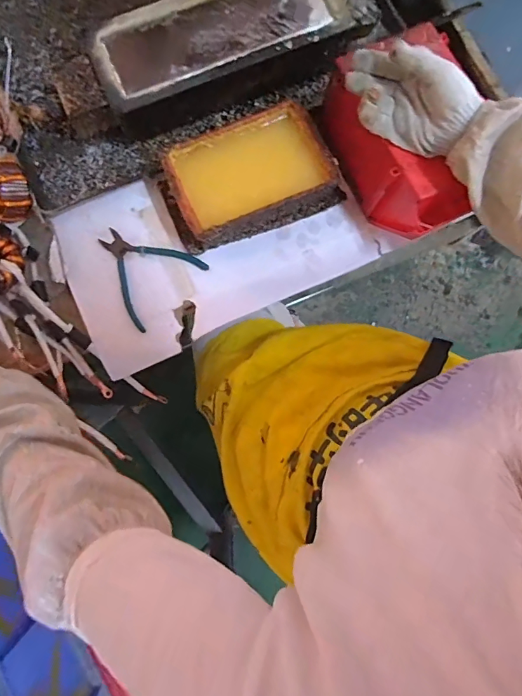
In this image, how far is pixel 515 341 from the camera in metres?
1.460

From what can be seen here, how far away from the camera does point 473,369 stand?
1.071 ft

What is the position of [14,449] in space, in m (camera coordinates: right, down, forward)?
(-0.220, 0.086, 0.371)

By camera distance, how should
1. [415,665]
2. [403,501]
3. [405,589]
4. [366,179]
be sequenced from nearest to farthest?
[415,665] < [405,589] < [403,501] < [366,179]

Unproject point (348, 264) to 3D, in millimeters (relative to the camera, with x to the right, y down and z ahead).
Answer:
(116, -121, 590)

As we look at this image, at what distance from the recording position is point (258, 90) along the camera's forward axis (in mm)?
584

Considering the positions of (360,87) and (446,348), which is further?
(446,348)

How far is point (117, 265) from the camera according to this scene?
564mm

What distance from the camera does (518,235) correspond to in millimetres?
462

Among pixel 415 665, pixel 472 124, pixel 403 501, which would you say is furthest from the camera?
pixel 472 124

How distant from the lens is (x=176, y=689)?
19.9 centimetres

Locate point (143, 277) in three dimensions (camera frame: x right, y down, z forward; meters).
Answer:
(-0.164, -0.101, 0.566)

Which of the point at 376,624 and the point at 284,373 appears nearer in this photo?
the point at 376,624

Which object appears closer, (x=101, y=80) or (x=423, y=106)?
(x=423, y=106)

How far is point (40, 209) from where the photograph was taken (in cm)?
53.9

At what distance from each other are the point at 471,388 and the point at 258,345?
341 millimetres

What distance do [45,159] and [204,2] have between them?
30.9 centimetres

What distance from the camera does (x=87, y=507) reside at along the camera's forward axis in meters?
0.326

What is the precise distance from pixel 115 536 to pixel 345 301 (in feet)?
3.922

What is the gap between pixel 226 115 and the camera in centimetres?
59.8

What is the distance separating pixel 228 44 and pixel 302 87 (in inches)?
5.36

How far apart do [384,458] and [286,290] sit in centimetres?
33.0

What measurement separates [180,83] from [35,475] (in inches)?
19.06
